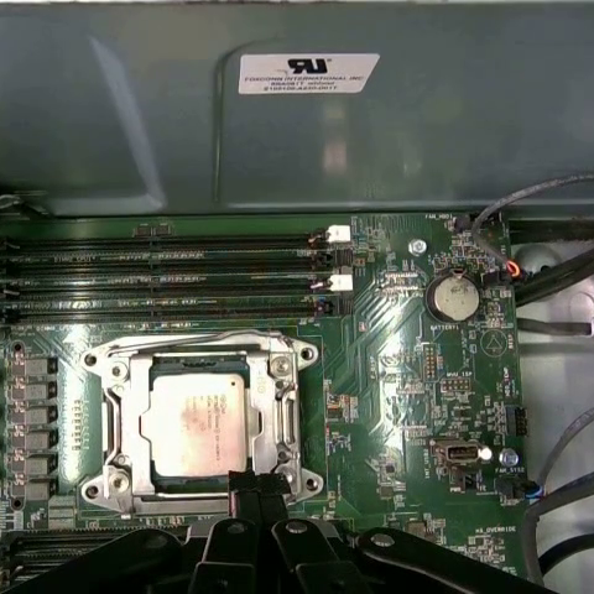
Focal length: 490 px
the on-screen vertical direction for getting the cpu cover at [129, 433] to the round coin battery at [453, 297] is up
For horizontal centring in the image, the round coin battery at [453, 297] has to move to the left.
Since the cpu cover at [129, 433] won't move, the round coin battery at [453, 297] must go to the left in the image to meet it.
